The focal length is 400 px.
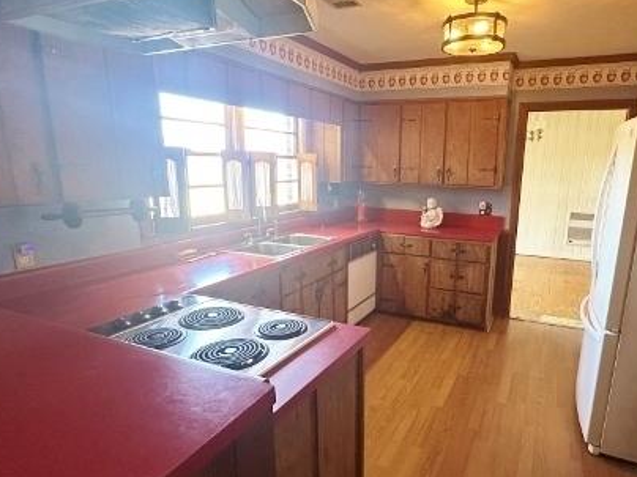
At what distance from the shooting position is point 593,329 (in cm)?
191

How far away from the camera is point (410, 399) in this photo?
8.15ft

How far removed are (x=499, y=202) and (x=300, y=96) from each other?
6.90 feet

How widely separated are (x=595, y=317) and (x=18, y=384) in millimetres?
2374

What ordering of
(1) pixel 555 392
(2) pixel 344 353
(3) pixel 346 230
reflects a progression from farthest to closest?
(3) pixel 346 230, (1) pixel 555 392, (2) pixel 344 353

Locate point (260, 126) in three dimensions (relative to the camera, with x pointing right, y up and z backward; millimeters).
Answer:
(-408, 866, -3273)

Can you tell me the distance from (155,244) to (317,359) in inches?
61.9

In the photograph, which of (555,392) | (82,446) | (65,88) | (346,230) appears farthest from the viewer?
(346,230)

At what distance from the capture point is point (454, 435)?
2.11 metres

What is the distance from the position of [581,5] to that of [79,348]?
295 cm

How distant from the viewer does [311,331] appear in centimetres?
135

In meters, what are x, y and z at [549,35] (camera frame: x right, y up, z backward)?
(1.72, 1.50, -2.76)

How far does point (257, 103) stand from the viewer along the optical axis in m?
2.94

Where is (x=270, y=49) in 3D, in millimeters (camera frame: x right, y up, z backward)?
(-308, 1363, -3047)

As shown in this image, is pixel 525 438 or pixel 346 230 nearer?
pixel 525 438

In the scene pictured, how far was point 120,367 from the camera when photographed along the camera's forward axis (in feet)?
3.38

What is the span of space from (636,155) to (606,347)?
94 centimetres

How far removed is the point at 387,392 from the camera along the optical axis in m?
2.57

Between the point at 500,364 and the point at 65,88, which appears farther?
the point at 500,364

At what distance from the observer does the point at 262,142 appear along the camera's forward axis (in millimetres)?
3335

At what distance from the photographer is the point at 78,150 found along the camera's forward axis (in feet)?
5.94

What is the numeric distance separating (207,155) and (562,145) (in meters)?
5.41

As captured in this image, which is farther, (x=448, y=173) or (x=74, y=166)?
(x=448, y=173)
